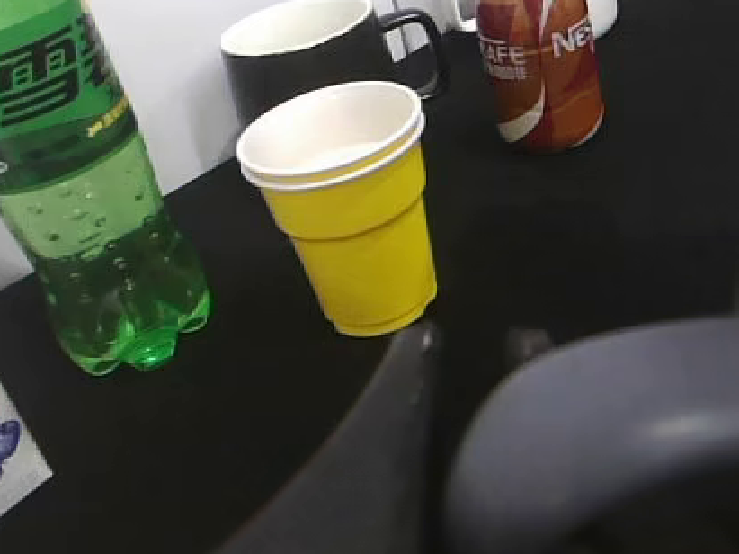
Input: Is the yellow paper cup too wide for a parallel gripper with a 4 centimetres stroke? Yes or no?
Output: Yes.
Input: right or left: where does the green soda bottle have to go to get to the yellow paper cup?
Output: Right.
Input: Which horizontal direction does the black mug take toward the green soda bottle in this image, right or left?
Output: Left.
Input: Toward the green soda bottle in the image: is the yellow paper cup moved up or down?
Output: Up.
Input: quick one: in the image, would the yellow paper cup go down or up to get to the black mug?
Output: Up.
